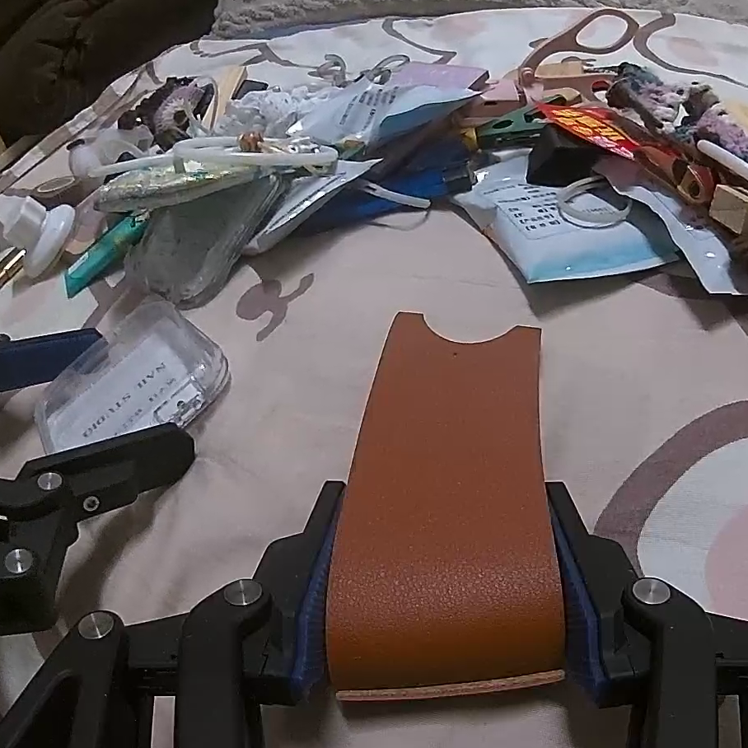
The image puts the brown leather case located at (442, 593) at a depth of 87 millimetres.
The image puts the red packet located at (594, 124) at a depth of 203 millimetres.
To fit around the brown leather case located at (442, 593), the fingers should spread 43 millimetres.
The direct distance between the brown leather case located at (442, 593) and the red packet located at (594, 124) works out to 201 millimetres.
